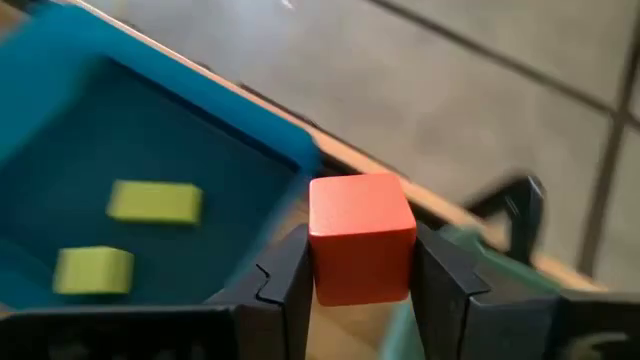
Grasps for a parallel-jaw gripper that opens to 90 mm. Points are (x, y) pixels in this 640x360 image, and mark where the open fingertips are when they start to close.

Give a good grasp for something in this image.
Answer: [[98, 313], [110, 237]]

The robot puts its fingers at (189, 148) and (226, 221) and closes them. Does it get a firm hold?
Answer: No

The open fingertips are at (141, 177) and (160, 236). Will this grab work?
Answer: Yes

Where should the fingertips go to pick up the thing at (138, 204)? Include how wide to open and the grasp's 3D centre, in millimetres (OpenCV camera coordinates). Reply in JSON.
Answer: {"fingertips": [[155, 237], [167, 177]], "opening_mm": 52, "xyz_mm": [-135, 21, 267]}

